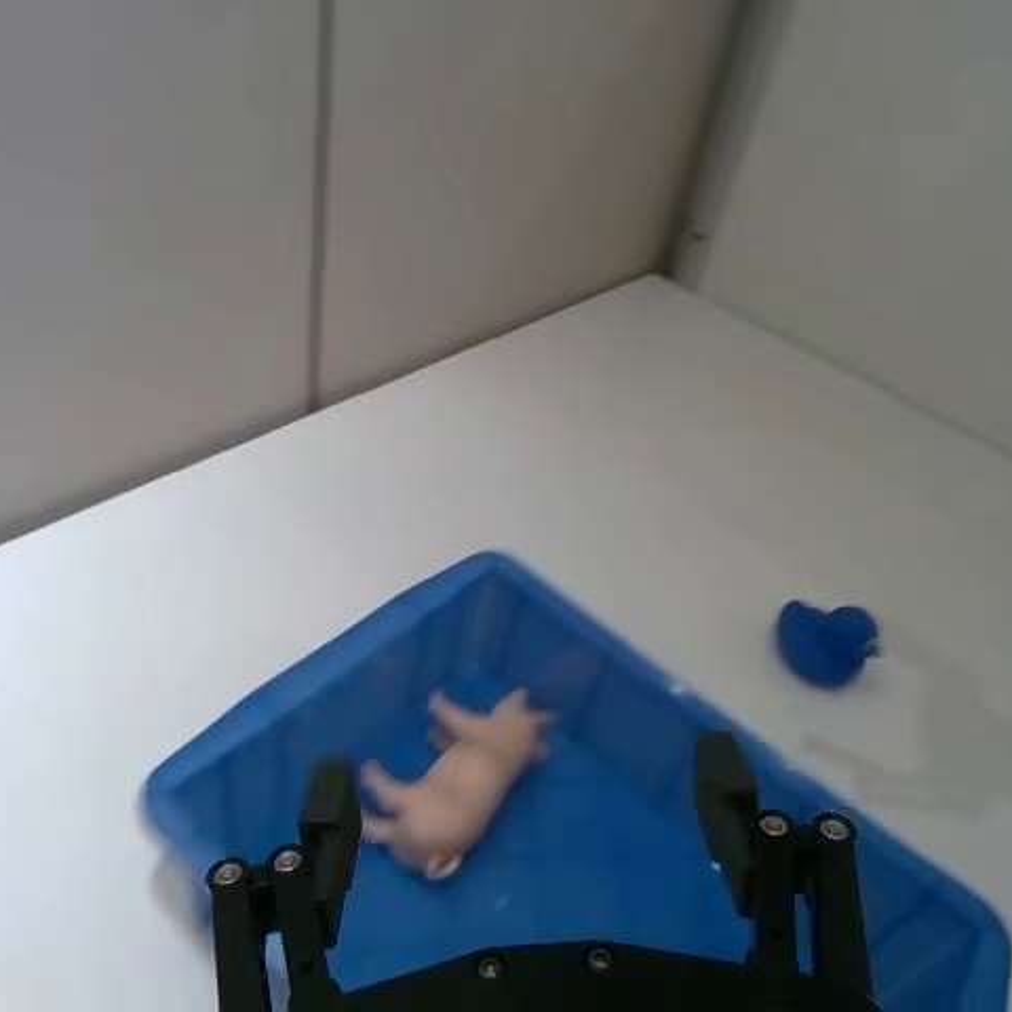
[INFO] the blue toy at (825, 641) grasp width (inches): 1.9
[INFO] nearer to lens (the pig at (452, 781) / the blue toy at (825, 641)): pig
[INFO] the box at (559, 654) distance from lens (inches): 14.0
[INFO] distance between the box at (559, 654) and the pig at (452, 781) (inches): 2.8
